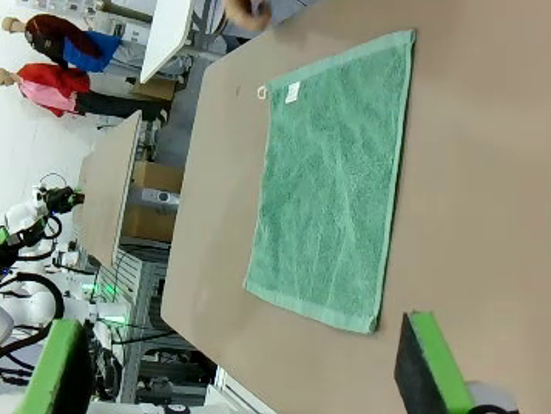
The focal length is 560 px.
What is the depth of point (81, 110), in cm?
507.2
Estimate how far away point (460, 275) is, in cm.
46.2
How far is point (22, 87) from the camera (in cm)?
479.1
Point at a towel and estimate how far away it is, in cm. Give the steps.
Location: (334, 183)
Opposite edges: (307, 318), (341, 54)
Span in the image = sqrt((341 - 307)^2 + (318 - 54)^2) = 266 px
Physical span ≈ 34.8 cm
Depth = focal length * physical span / span in the image = 560 * 34.8 / 266 = 73.3 cm
